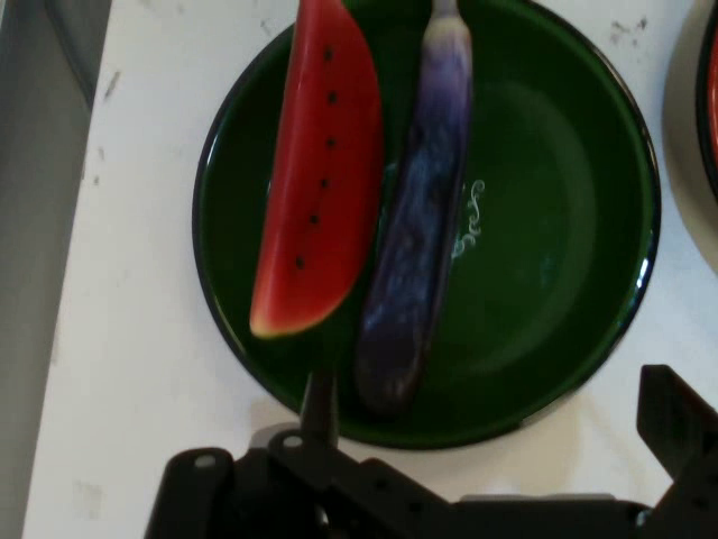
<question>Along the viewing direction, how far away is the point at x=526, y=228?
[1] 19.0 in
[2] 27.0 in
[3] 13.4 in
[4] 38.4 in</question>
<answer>[3]</answer>
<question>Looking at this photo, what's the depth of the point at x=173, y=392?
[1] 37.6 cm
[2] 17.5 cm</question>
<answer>[1]</answer>
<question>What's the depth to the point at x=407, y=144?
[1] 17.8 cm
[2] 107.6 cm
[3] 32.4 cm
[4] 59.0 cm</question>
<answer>[3]</answer>
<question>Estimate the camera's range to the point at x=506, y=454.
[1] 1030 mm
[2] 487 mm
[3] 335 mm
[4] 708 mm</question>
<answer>[3]</answer>
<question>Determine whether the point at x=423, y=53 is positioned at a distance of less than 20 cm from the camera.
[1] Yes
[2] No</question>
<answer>[2]</answer>
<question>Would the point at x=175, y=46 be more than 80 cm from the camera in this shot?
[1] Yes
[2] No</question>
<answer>[2]</answer>
